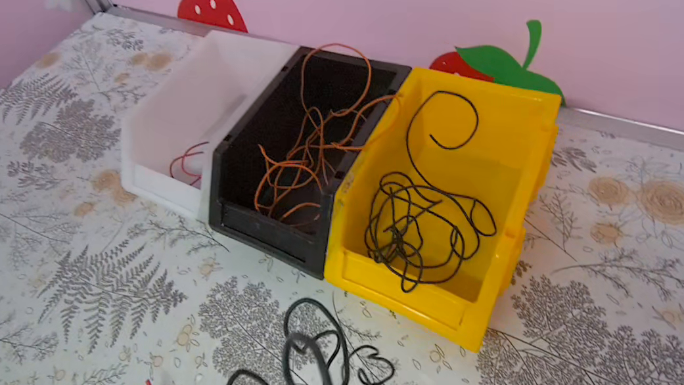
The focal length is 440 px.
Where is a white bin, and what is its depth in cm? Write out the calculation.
Location: (190, 94)
Edge pixels: (149, 199), (236, 34)
Span in pixels = √((236 − 149)² + (199 − 34)²) = 187 px
Physical span ≈ 18.9 cm
Depth = focal length × physical span / span in pixels = 440 × 18.9 / 187 = 44.5 cm
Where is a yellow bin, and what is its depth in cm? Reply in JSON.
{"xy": [409, 294], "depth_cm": 30.6}
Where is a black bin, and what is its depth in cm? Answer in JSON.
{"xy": [266, 225], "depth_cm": 36.2}
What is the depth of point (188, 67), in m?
0.466
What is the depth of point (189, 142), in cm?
49.1
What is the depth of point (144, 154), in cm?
44.7
